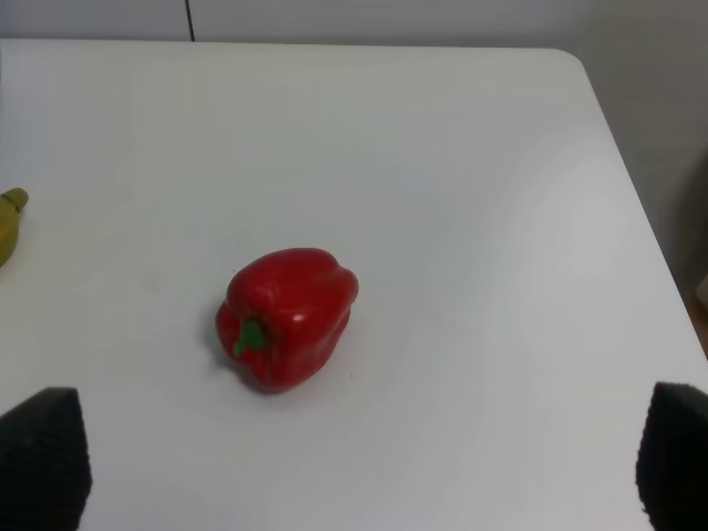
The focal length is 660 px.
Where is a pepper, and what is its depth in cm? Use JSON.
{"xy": [288, 316], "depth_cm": 37.2}
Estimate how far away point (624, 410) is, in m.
0.411
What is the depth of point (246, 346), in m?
0.391
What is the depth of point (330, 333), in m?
0.401
